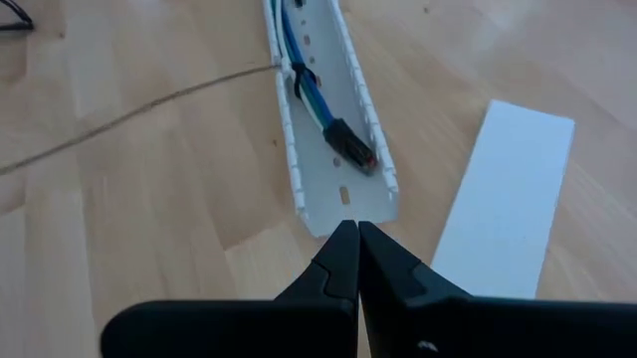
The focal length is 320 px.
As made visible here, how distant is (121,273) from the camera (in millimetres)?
216

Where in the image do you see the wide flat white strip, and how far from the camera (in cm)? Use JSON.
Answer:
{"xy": [508, 199], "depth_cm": 20.2}

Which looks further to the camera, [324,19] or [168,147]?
[324,19]

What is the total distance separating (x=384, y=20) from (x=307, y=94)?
0.127 m

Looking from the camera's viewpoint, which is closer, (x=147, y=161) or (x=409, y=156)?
(x=409, y=156)

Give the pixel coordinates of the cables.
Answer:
(311, 99)

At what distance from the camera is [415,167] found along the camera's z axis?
0.226 meters

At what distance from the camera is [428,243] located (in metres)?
0.198

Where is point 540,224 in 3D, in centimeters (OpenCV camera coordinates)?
(13.5, 2.7, 19.4)

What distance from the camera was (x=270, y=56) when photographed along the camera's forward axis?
298 mm

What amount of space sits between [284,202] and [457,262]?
0.116 m

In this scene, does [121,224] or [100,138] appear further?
[100,138]

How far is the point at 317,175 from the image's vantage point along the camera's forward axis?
23.2 centimetres

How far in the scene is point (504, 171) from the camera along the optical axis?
0.210 metres

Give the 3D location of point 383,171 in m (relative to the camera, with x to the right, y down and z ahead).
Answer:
(0.045, -0.006, 0.222)

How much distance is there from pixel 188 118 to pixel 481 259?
247mm

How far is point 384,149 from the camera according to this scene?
221 millimetres

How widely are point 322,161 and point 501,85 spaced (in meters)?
0.153

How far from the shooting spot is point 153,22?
337 mm
